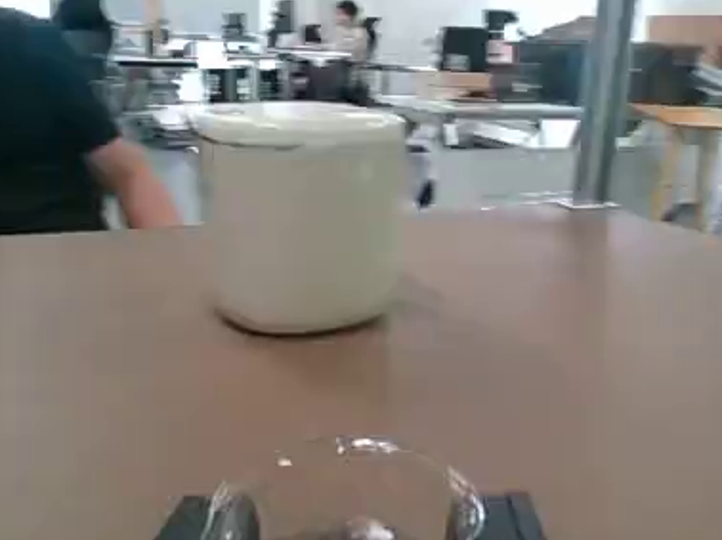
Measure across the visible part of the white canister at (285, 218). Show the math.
True size ≈ 12.6 cm
Edge pixels: (205, 218), (400, 218)
Apparent size = 400 − 205 = 195 px
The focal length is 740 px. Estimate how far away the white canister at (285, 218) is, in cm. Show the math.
Depth = focal length × true size ÷ apparent size = 740 × 12.6 ÷ 195 = 47.8 cm
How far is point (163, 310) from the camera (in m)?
0.52
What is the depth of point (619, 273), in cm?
65.4
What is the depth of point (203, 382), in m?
0.41
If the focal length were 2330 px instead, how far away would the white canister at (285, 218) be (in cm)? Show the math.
Depth = focal length × true size ÷ apparent size = 2330 × 12.6 ÷ 195 = 150.6 cm
